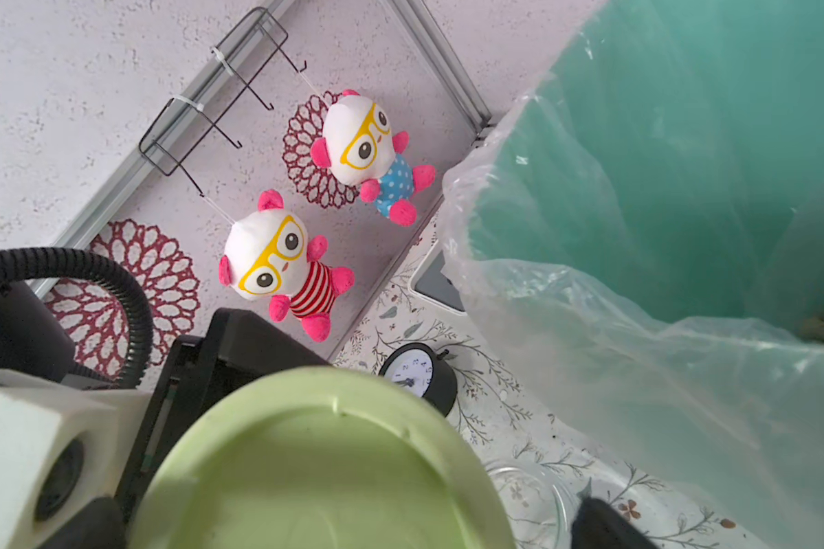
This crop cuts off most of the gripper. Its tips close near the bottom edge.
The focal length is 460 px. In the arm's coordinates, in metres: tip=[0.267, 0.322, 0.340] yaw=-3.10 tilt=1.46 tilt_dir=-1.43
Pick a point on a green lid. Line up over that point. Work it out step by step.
Green lid: pixel (321, 538)
Spot straight below the gripper: (351, 527)
Gap right in the image ~ -0.001 m
Gap up in the image ~ -0.004 m
Image right, in the arm's axes = (cos(yaw), sin(yaw)) = (cos(-3.10), sin(-3.10)) = (-0.999, -0.042)
Image up, in the arm's axes = (-sin(yaw), cos(yaw)) = (0.042, -0.999)
Move = gap right * image right + gap up * image up = -0.001 * (-0.999, -0.042) + (-0.004) * (0.042, -0.999) = (0.001, 0.004) m
Goal = tip + move = (0.267, 0.322) + (0.001, 0.004) = (0.268, 0.326) m
Distance to move = sqrt(0.001**2 + 0.004**2) = 0.004 m
Lined up before moving (within 0.02 m)? 0.004 < 0.02, so yes
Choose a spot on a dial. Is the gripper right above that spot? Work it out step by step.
Dial: pixel (413, 360)
Spot straight below the gripper: (351, 527)
Gap right in the image ~ -0.139 m (measured parallel to the ground, though from here the point appears right of the landing spot)
Gap up in the image ~ 0.331 m
Image right, in the arm's axes = (cos(yaw), sin(yaw)) = (cos(-3.10), sin(-3.10)) = (-0.999, -0.042)
Image up, in the arm's axes = (-sin(yaw), cos(yaw)) = (0.042, -0.999)
Move = gap right * image right + gap up * image up = -0.139 * (-0.999, -0.042) + 0.331 * (0.042, -0.999) = (0.153, -0.325) m
Goal = tip + move = (0.267, 0.322) + (0.153, -0.325) = (0.420, -0.003) m
Distance to move = sqrt(0.153**2 + (-0.325)**2) = 0.359 m
Lined up (within 0.02 m)? 0.359 >= 0.02, so no
